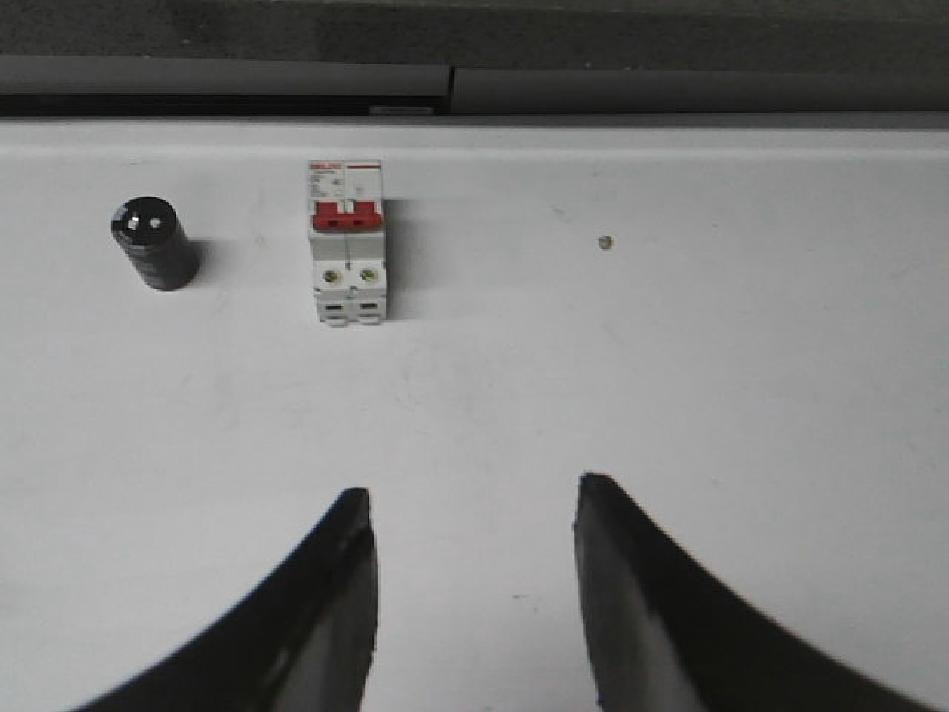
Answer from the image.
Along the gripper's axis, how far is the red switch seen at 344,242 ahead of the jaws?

0.240 m more.

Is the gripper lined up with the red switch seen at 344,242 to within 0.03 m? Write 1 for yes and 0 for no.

0

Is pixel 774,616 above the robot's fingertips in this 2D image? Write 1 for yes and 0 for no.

0.

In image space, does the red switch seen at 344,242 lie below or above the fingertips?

In the photo, the red switch seen at 344,242 is above the fingertips.

